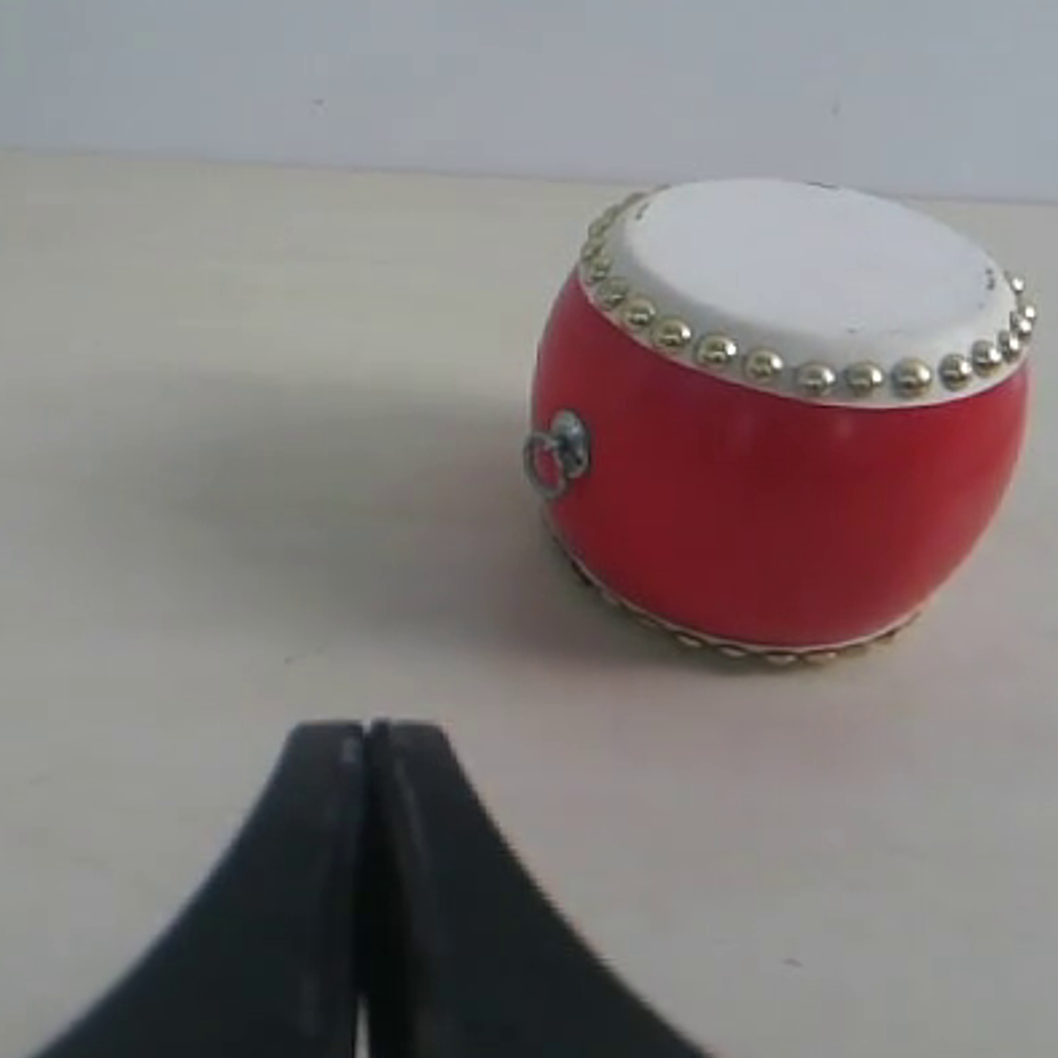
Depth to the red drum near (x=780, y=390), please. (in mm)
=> From the viewpoint of this photo, the red drum near (x=780, y=390) is 332 millimeters away.
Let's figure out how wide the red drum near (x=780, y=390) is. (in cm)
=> To fit around the red drum near (x=780, y=390), the fingers should spread 13.3 centimeters.
